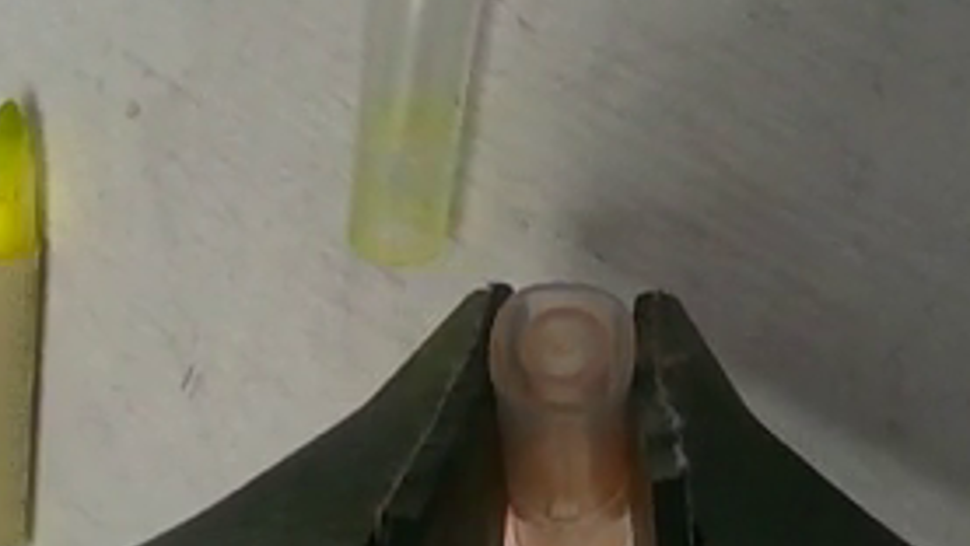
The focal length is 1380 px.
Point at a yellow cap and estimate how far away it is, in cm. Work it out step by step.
Position in the image: (5, 232)
Opposite edges: (5, 103), (5, 257)
Span in pixels = 257 - 103 = 154 px
True span ≈ 2.5 cm
Depth = focal length * true span / span in pixels = 1380 * 2.5 / 154 = 22.4 cm
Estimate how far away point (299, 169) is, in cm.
18.4
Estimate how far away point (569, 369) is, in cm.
13.1
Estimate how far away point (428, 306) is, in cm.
18.0
